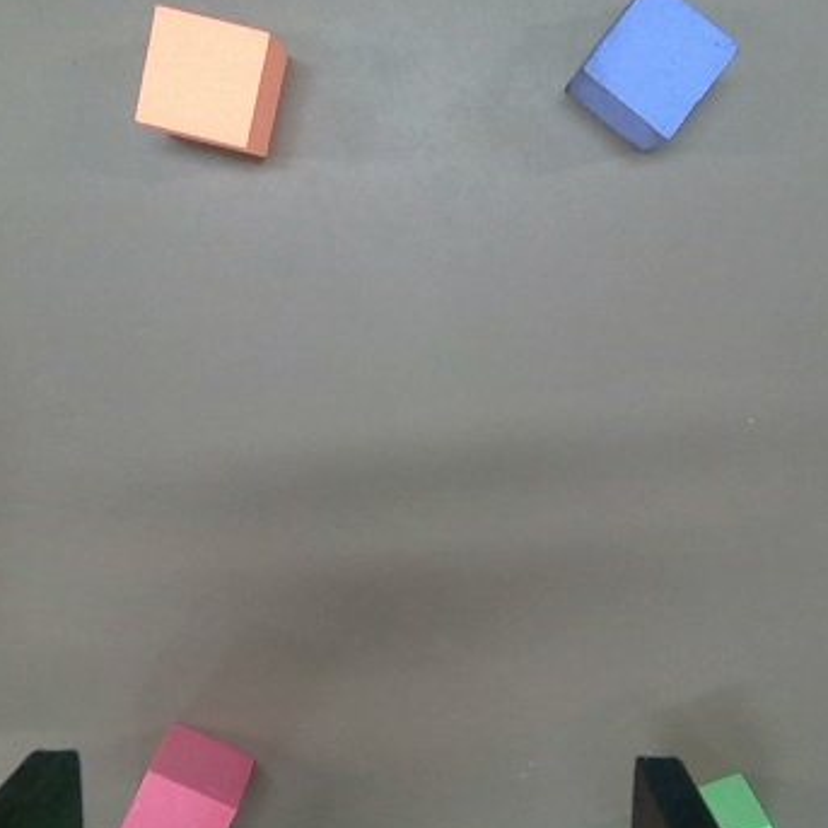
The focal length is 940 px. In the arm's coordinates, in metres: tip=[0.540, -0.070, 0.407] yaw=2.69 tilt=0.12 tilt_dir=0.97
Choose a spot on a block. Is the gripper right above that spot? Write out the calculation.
Block: pixel (662, 56)
Going straight down, the gripper lands at: (415, 386)
Error right in the image: about 0.129 m
Error up in the image: about 0.178 m
Image right, in the arm's axes = (cos(yaw), sin(yaw)) = (cos(2.69), sin(2.69)) = (-0.900, 0.436)
Image up, in the arm's axes = (-sin(yaw), cos(yaw)) = (-0.436, -0.900)
Move = error right * image right + error up * image up = 0.129 * (-0.900, 0.436) + 0.178 * (-0.436, -0.900) = (-0.194, -0.104) m
New position = tip + move = (0.540, -0.070) + (-0.194, -0.104) = (0.346, -0.174) m
Length of the move = sqrt((-0.194)^2 + (-0.104)^2) = 0.220 m
Lined up (within 0.02 m)? 0.220 >= 0.02, so no
